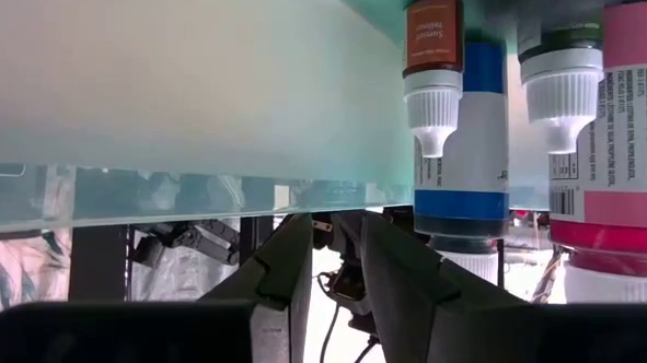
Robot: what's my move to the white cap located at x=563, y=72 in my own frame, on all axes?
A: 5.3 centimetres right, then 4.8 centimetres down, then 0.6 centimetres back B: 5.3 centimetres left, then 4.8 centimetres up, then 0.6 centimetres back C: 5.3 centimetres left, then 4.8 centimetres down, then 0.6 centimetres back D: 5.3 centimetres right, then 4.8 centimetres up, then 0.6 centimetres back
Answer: D
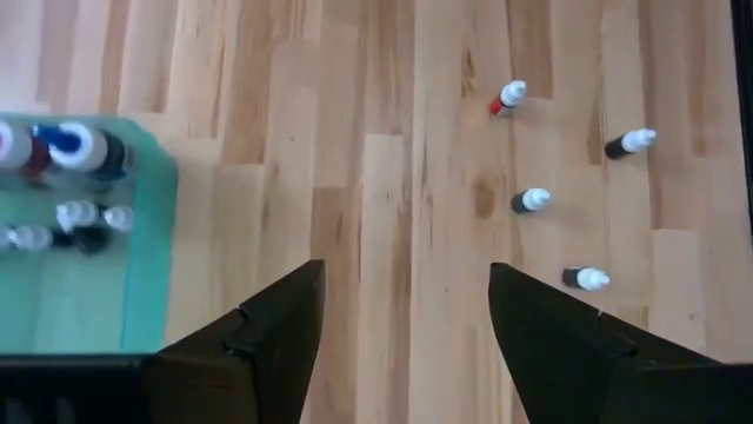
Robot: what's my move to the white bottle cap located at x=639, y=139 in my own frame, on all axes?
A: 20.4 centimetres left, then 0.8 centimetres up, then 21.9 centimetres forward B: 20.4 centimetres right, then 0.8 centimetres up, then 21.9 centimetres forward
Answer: B
